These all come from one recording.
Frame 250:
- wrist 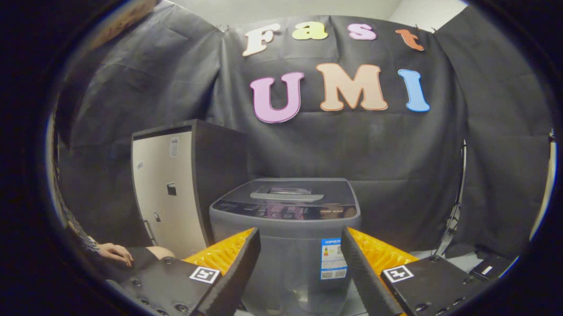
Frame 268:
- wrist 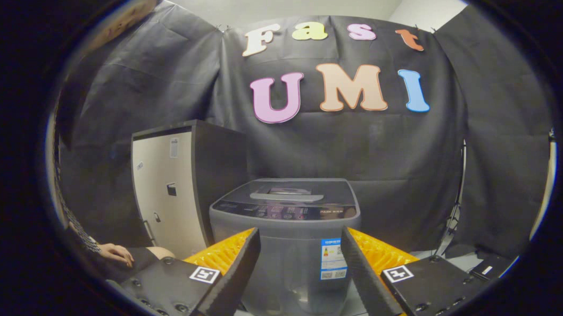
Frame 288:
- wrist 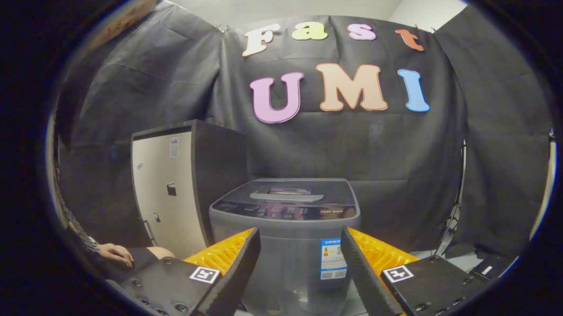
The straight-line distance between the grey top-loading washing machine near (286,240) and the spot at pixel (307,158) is 49.2 centimetres.
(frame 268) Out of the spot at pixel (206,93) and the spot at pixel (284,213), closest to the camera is the spot at pixel (284,213).
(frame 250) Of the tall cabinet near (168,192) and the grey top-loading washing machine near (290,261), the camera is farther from the tall cabinet.
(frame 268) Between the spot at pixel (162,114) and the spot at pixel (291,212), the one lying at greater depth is the spot at pixel (162,114).
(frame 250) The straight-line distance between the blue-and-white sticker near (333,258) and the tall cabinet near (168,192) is 44.5 centimetres.
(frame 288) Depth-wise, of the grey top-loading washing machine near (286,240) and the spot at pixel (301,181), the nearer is the grey top-loading washing machine near (286,240).
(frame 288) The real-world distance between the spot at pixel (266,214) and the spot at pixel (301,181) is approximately 32.5 centimetres.
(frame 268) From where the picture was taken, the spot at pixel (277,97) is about 79.6 centimetres away.
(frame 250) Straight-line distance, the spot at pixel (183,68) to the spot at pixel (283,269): 110.4 centimetres.
